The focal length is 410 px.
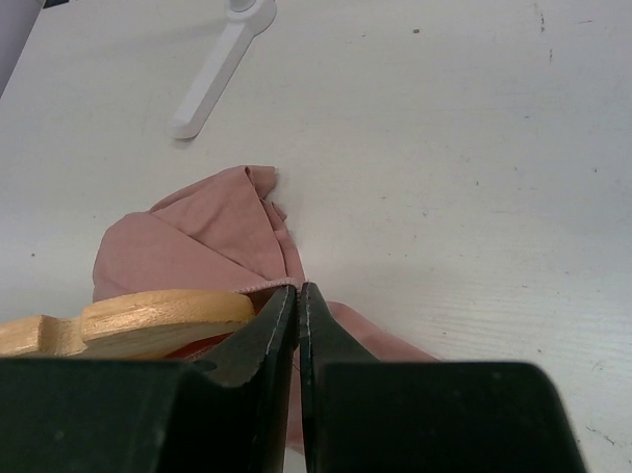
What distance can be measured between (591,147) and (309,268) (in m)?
0.241

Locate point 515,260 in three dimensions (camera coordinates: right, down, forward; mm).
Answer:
(148, 18, 298)

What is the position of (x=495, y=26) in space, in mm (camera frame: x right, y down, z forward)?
(164, -193, 374)

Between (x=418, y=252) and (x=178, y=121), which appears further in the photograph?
(x=178, y=121)

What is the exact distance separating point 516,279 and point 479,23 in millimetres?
247

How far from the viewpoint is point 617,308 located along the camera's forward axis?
263 millimetres

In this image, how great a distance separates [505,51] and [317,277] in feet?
0.854

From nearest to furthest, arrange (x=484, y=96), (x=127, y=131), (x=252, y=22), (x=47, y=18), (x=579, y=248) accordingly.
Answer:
1. (x=579, y=248)
2. (x=484, y=96)
3. (x=252, y=22)
4. (x=127, y=131)
5. (x=47, y=18)

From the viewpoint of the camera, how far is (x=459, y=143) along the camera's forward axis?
34.8cm

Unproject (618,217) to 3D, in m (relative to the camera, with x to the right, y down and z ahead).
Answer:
(0.212, -0.013, 0.281)

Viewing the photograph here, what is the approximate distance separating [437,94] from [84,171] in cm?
45.3

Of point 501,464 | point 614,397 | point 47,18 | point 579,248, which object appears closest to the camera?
point 501,464

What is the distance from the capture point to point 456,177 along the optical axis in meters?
0.339

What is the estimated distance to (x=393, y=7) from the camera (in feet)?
1.410

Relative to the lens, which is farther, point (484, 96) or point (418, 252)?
point (484, 96)

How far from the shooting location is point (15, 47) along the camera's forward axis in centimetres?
74.4

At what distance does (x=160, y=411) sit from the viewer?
3.1 centimetres

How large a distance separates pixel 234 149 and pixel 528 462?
44.6 cm

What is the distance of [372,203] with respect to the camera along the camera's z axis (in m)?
0.360

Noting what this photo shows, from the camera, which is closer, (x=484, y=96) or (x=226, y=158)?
(x=484, y=96)

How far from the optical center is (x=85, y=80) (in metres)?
0.617

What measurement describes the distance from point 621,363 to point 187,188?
38.3 centimetres

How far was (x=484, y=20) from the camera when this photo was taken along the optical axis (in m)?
0.381
